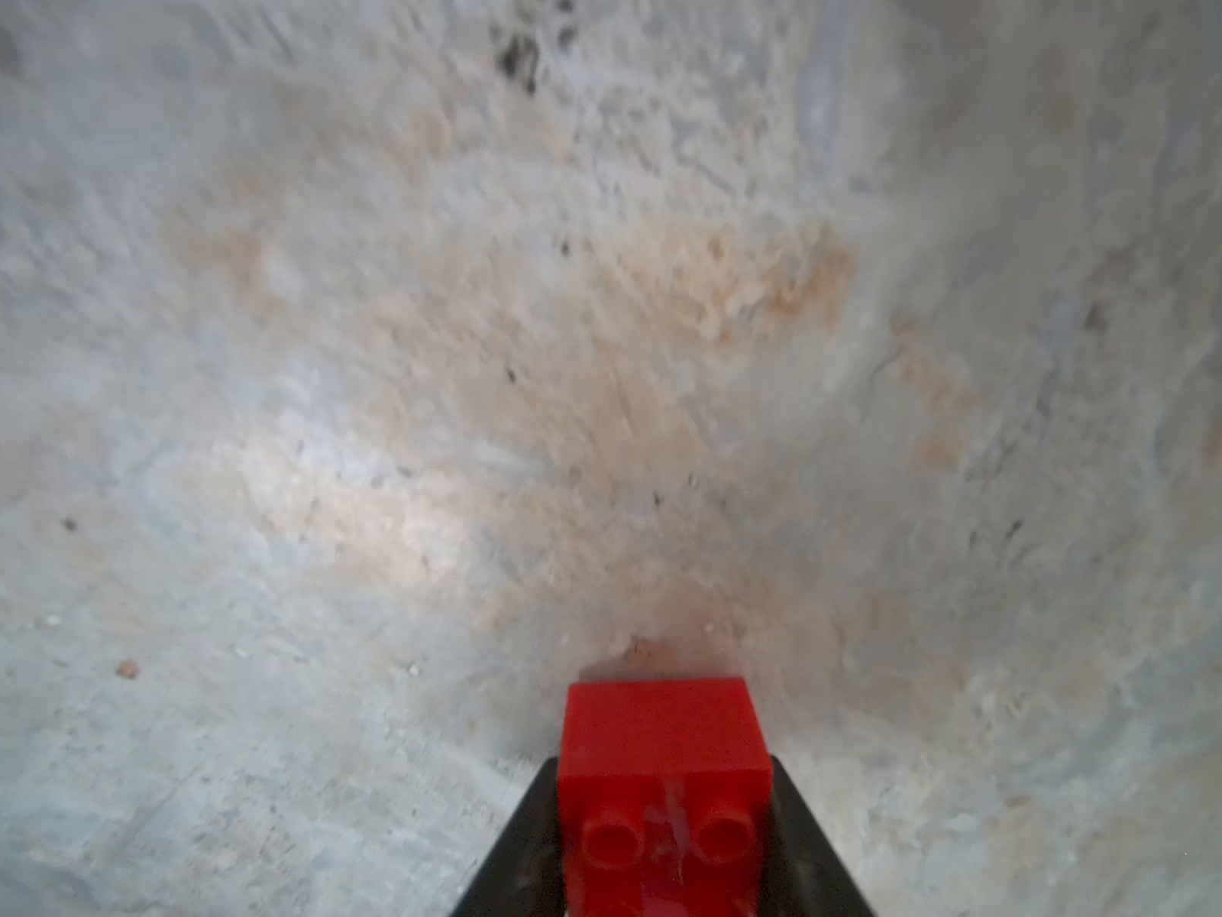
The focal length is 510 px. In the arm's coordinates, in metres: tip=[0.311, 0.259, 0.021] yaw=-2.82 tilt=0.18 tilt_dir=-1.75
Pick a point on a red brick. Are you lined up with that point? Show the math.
Red brick: pixel (662, 785)
Going straight down, the gripper lands at: (657, 778)
Error right in the image: about 0.000 m
Error up in the image: about 0.015 m
Image right, in the arm's axes = (cos(yaw), sin(yaw)) = (cos(-2.82), sin(-2.82)) = (-0.949, -0.316)
Image up, in the arm's axes = (-sin(yaw), cos(yaw)) = (0.316, -0.949)
Move = error right * image right + error up * image up = 0.000 * (-0.949, -0.316) + 0.015 * (0.316, -0.949) = (0.005, -0.014) m
Target = tip + move = (0.311, 0.259) + (0.005, -0.014) = (0.316, 0.245) m
Distance to move = sqrt(0.005^2 + (-0.014)^2) = 0.015 m
Lined up (within 0.02 m)? 0.015 < 0.02, so yes
